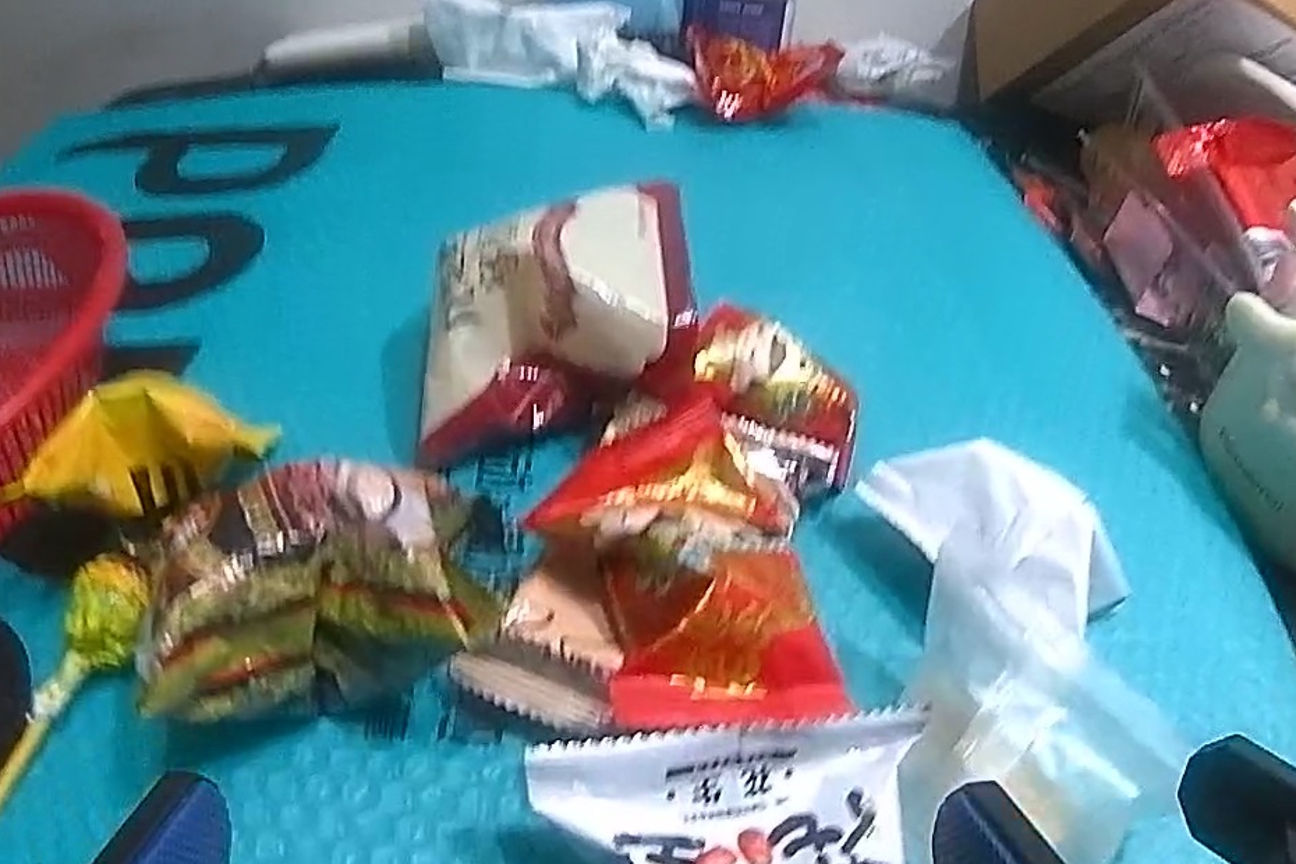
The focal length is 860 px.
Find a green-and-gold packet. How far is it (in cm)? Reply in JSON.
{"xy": [300, 598], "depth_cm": 16.6}
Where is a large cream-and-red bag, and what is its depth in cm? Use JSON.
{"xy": [565, 303], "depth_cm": 23.0}
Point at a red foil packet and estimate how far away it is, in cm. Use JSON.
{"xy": [718, 626], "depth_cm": 16.4}
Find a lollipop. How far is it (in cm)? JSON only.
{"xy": [77, 668], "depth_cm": 18.3}
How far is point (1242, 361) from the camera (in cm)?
22.9
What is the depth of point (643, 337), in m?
0.23
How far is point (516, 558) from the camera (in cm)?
22.6
